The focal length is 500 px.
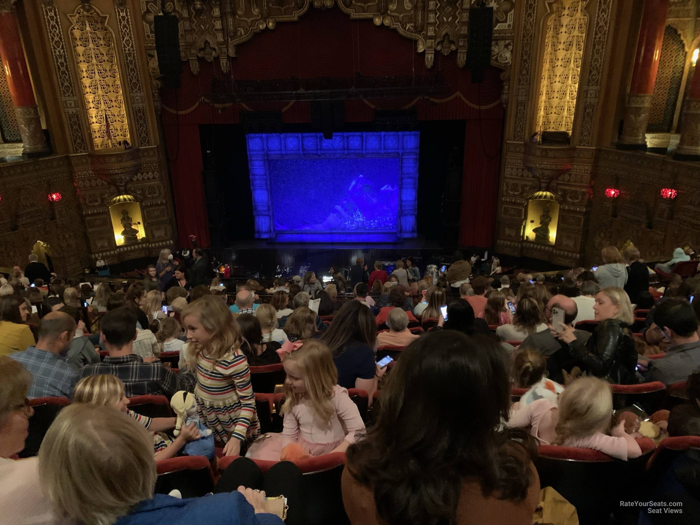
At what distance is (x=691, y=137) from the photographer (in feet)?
25.4

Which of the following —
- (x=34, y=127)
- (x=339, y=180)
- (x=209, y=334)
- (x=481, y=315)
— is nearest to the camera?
(x=209, y=334)

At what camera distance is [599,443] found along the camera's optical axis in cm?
199

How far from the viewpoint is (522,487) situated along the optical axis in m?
1.19

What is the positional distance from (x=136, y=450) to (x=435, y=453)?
72 centimetres

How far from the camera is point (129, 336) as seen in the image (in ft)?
8.65

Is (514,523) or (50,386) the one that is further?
(50,386)

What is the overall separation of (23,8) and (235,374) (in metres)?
10.6

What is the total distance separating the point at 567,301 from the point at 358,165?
965cm

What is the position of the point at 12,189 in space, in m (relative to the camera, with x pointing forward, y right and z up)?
(9.23, -6.27, 1.36)

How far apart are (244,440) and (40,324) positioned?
61.3 inches

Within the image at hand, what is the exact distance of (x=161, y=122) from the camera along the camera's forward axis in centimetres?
1148

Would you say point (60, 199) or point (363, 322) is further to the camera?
point (60, 199)

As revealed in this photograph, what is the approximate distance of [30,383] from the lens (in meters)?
1.97

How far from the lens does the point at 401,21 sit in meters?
10.2

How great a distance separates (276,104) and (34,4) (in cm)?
487

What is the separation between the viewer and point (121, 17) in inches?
404

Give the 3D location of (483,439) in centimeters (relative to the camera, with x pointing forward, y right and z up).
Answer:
(121, 32, -43)

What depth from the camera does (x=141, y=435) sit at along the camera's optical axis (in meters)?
1.24

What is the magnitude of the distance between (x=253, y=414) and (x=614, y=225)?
30.0ft

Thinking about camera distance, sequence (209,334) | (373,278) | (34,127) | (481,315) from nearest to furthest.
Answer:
(209,334) → (481,315) → (373,278) → (34,127)

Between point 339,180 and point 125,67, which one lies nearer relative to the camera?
point 125,67

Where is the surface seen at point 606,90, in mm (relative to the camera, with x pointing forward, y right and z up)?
(9430, 4876, 3259)
